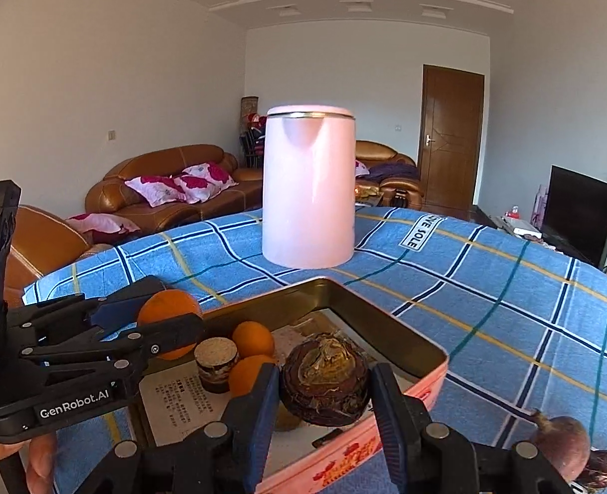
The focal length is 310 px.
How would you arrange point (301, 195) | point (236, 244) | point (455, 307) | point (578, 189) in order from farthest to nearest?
point (578, 189) > point (236, 244) > point (301, 195) > point (455, 307)

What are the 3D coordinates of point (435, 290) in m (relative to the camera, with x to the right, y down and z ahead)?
(0.162, 0.051, 0.350)

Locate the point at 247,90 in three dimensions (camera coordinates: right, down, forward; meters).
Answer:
(-0.867, -2.412, 4.230)

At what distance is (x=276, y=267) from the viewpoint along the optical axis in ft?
1.358

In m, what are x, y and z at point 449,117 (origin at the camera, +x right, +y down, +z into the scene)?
(1.971, -1.882, 3.674)

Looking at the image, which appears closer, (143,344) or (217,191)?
(143,344)

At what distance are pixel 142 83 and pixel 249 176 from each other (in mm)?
1637

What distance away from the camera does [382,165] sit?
11.500 ft

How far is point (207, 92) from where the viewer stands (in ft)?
11.260

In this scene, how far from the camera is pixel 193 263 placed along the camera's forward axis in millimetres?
412

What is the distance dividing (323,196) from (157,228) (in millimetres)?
1726

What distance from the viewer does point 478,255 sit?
1.230 ft

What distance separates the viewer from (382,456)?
0.154 m

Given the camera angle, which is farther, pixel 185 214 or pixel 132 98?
pixel 132 98

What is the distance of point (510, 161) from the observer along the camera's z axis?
272.6 cm

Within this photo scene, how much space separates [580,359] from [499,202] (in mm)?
3493

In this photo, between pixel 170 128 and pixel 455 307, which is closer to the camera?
pixel 455 307

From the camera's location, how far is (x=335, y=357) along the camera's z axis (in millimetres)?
110

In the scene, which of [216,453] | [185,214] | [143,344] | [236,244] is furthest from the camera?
[185,214]

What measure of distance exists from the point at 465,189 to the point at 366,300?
4.436 m

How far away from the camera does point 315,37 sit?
3.712 meters

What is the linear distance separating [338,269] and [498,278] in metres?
0.217

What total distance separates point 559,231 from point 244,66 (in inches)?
175.64
